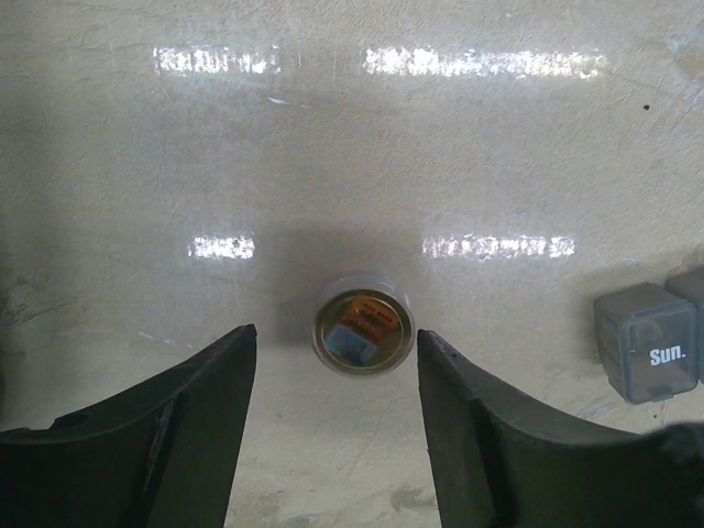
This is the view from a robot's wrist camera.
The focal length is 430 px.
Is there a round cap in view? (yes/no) Yes
